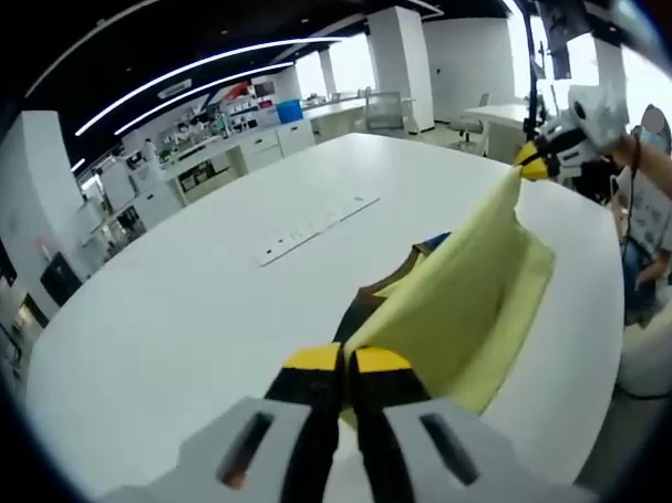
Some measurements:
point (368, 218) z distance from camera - 18.0 inches
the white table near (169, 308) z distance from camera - 14.1 inches
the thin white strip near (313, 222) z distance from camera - 18.8 inches
